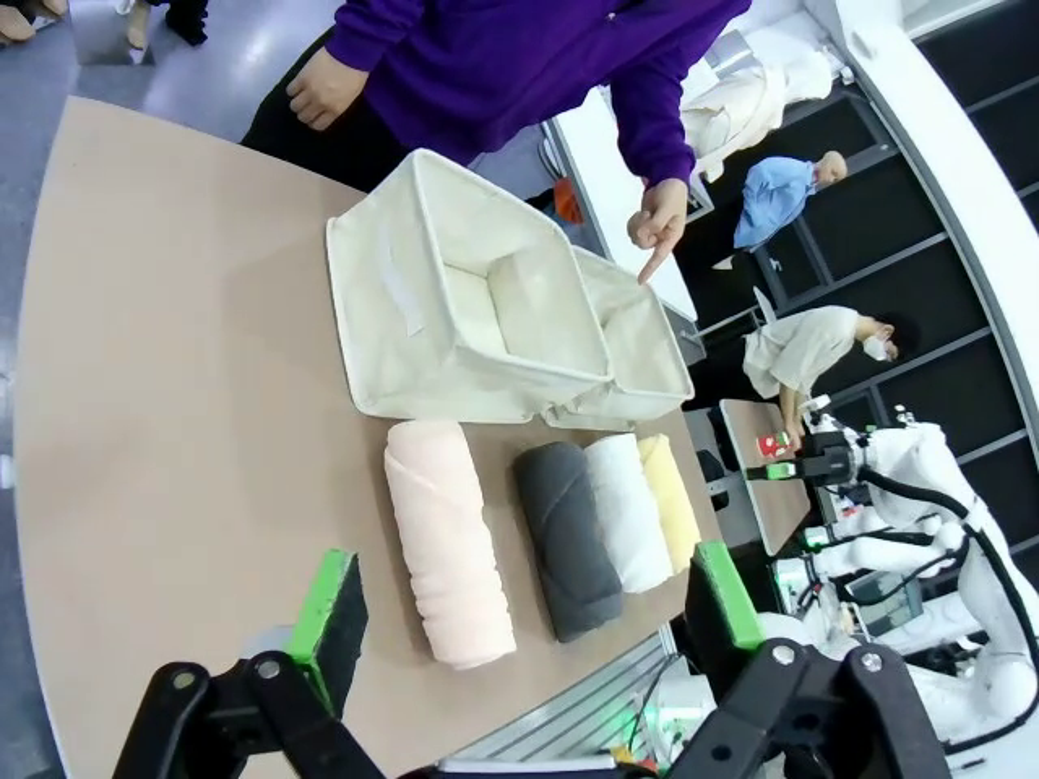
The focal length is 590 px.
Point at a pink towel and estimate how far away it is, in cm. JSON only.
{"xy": [447, 541], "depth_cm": 47.6}
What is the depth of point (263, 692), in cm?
8.5
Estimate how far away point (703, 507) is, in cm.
114.2
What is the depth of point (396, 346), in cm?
51.1
